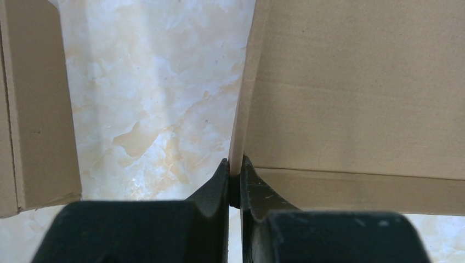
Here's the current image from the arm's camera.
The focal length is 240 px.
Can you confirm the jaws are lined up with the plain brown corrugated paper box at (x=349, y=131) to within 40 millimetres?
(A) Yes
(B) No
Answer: (B) No
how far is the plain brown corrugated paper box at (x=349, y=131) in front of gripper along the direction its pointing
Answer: 1.7 centimetres
